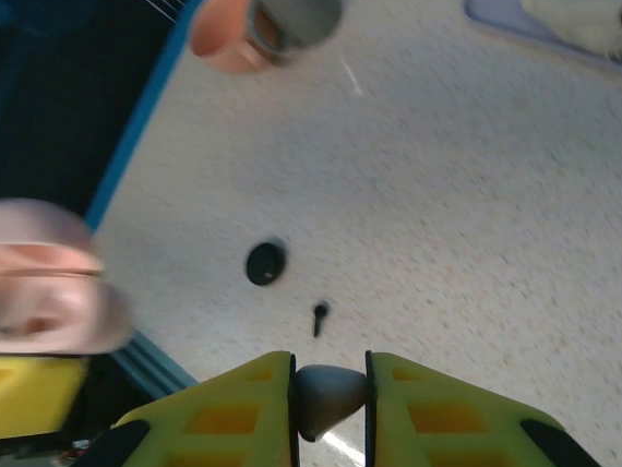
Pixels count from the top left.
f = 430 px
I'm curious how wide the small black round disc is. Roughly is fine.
roughly 0.05 m
